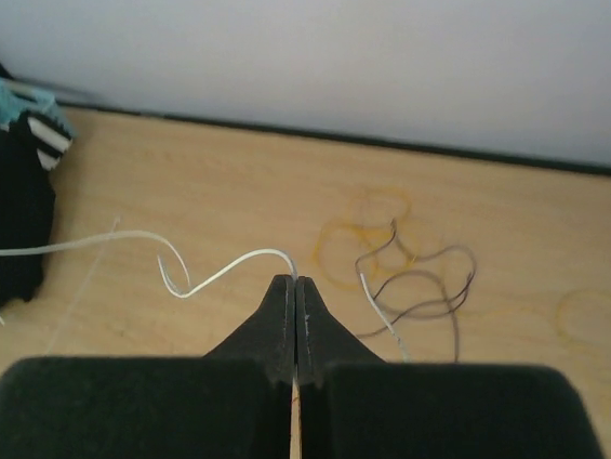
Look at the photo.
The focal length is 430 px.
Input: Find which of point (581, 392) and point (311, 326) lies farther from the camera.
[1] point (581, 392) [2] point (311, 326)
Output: [1]
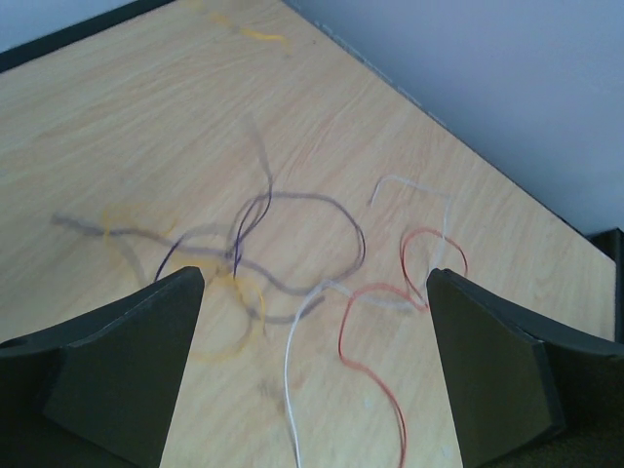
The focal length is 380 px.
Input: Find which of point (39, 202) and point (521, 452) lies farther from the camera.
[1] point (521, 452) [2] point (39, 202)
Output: [2]
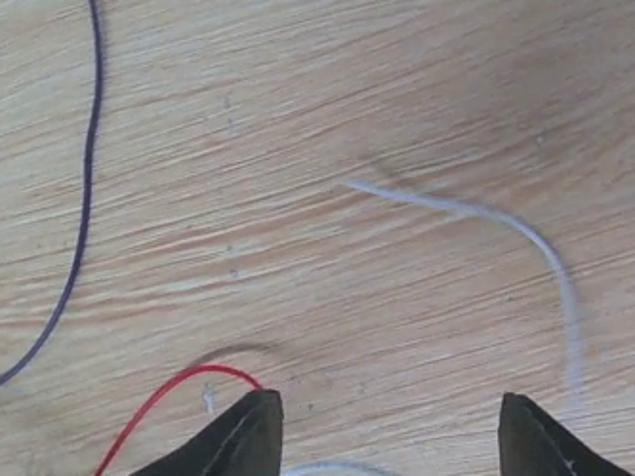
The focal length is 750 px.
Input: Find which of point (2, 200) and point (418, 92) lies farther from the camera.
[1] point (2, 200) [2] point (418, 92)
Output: [1]
